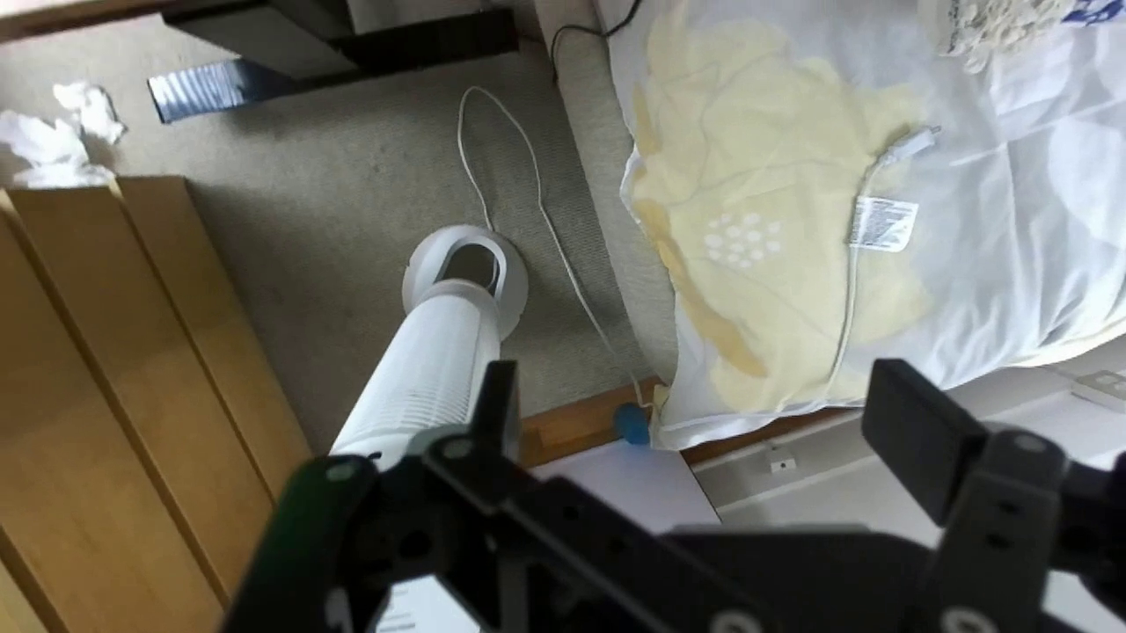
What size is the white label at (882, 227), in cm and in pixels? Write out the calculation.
Physical span ~ 5.2 cm
Edge pixels: (878, 250), (887, 199)
Apparent span = sqrt((887 - 878)**2 + (250 - 199)**2) = 52 px
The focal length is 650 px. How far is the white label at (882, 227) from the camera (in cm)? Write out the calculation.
Distance = focal length * physical span / apparent span = 650 * 5.2 / 52 = 65.0 cm
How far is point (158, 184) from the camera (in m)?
1.114
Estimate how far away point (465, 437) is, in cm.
11.8
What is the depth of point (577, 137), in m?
1.017
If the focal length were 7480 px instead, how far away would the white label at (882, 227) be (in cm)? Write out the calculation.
Distance = focal length * physical span / apparent span = 7480 * 5.2 / 52 = 748.0 cm
